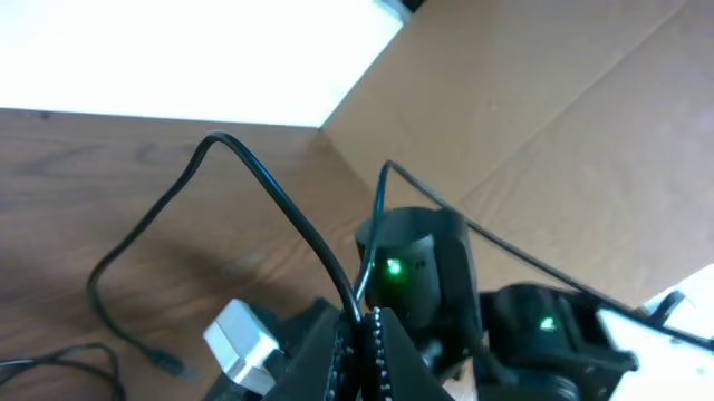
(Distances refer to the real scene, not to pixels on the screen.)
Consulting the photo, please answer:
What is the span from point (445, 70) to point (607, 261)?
0.557 metres

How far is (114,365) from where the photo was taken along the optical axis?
0.344m

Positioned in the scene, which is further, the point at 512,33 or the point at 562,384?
the point at 512,33

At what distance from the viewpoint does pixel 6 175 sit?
0.391m

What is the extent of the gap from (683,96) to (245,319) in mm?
879

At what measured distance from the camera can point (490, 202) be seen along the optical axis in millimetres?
863

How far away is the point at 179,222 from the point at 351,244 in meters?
0.352

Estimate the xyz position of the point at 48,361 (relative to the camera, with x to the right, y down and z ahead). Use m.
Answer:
(-0.273, 0.140, 0.314)

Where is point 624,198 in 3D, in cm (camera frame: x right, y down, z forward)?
(54.8, -0.5, 74.4)

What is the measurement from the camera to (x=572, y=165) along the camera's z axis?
0.777 m

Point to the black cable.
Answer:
[283,199]

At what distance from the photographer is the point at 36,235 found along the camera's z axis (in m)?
0.372

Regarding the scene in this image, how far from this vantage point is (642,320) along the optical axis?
0.237 metres

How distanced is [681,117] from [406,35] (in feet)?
1.955

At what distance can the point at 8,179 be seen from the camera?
390 millimetres

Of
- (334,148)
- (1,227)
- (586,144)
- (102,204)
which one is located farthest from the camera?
(334,148)

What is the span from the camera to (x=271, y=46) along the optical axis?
0.663 m

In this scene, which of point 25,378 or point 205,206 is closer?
point 25,378
